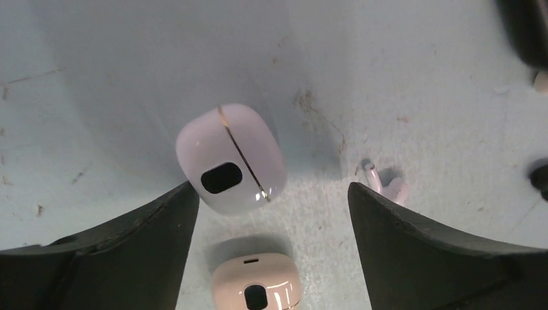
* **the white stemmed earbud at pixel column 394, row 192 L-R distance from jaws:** Right by 0.069 meters
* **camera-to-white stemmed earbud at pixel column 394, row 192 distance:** 0.155 meters
